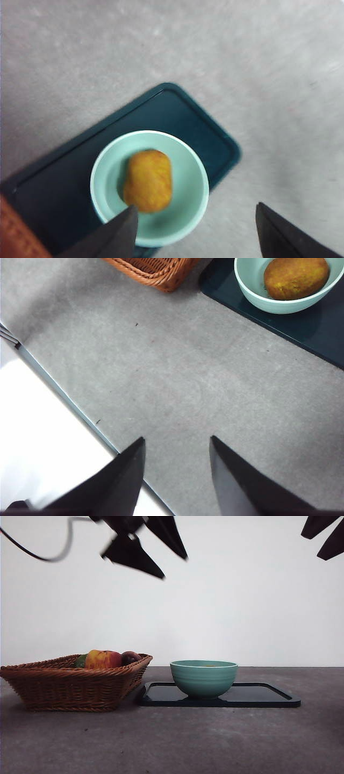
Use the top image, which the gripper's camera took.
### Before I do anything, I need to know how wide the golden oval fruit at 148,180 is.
2.1 inches.

